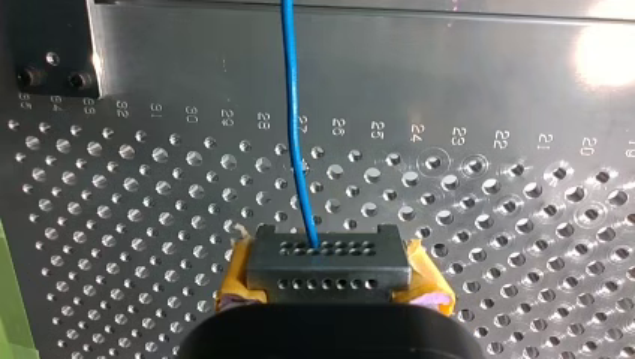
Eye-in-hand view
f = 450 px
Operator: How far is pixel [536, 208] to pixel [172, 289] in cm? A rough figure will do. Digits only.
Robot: 22
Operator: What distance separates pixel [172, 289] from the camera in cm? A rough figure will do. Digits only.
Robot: 29
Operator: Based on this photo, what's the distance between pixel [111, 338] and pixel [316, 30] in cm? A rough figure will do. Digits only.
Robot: 25
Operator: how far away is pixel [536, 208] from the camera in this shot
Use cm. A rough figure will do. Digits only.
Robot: 23
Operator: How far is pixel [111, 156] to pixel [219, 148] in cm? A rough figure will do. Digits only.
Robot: 7
